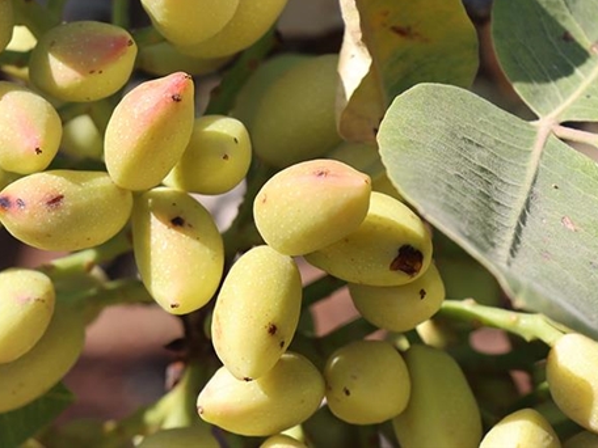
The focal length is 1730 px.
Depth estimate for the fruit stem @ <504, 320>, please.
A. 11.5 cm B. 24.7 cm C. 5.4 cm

B

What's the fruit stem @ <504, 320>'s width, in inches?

0.1 in

